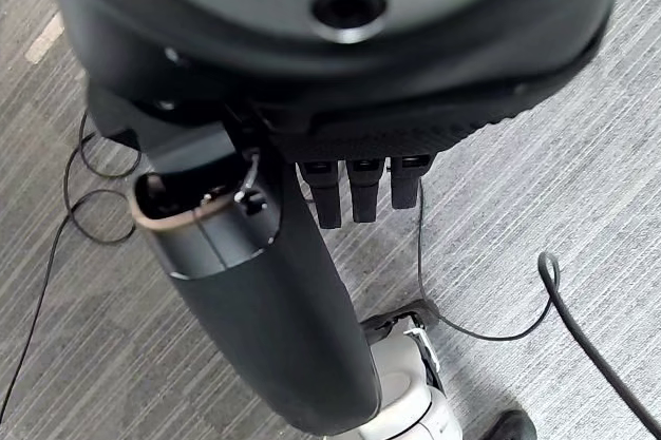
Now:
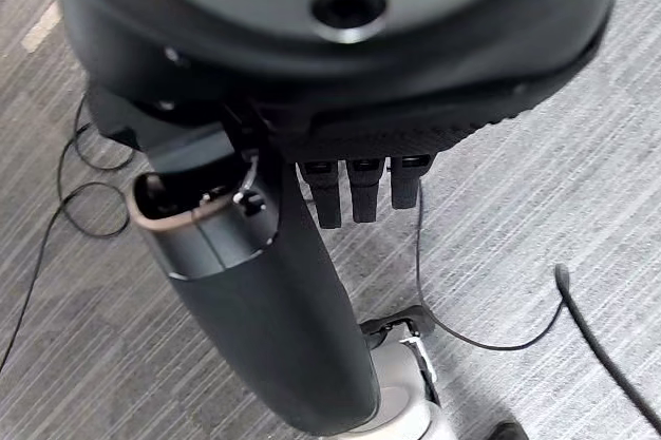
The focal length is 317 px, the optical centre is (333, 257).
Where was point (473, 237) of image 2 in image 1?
[474, 231]
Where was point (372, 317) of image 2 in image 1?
[376, 312]
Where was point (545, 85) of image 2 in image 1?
on the gripper
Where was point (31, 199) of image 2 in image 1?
[38, 209]
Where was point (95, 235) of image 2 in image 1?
[103, 242]
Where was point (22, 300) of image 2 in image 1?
[33, 307]
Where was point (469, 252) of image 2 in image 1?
[470, 246]
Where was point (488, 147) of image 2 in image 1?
[486, 142]
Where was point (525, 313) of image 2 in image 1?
[527, 303]
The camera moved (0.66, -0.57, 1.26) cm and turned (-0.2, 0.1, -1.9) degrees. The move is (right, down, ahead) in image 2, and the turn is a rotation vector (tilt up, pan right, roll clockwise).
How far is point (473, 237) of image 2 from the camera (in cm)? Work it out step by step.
Match in image 1: (474, 231)
Lens distortion: small
With the camera's turn undone = (474, 231) rotated by (0.2, -0.1, 1.9) degrees = (474, 235)
Disparity in y = 235 − 237 = -2 px, too small to triangulate
Depth ≈ 56.6 cm
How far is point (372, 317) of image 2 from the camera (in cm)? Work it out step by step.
Match in image 1: (376, 312)
Lens distortion: small
With the camera's turn undone = (376, 312) rotated by (0.2, -0.1, 1.9) degrees = (374, 312)
Disparity in y = 312 − 317 = -5 px, too small to triangulate
Depth ≈ 59.2 cm
